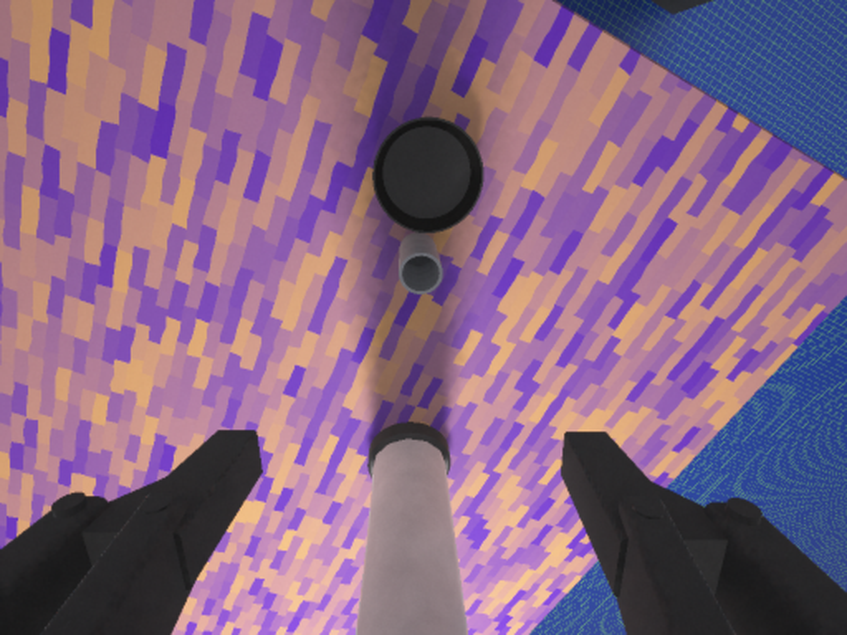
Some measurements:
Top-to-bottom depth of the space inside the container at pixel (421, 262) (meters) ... 0.056 m
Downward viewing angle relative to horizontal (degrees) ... 64 deg
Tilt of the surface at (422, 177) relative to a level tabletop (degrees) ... 0 deg
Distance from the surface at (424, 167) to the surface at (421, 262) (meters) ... 0.079 m
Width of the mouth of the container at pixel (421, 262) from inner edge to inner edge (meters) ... 0.028 m
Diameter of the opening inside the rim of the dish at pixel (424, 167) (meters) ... 0.080 m
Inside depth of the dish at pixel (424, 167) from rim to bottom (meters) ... 0.021 m
